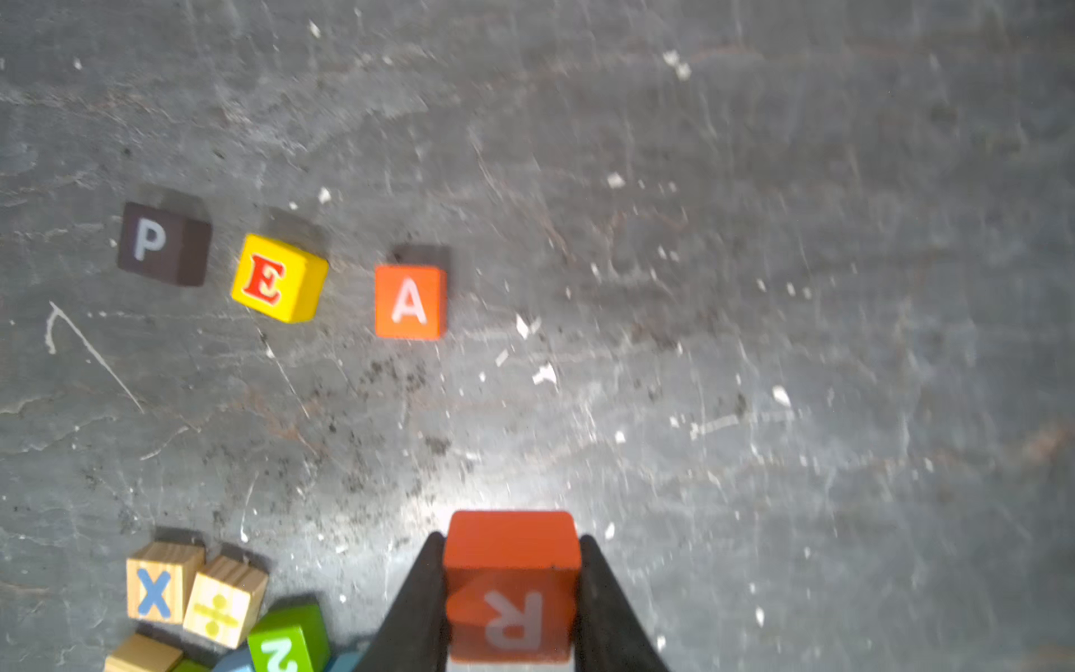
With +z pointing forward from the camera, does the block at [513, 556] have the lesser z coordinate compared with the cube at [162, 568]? yes
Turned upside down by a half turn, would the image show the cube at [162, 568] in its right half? yes
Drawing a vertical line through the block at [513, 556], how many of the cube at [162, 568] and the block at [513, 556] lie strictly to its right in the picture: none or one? none
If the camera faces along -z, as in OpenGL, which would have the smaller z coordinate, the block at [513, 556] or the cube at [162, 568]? the cube
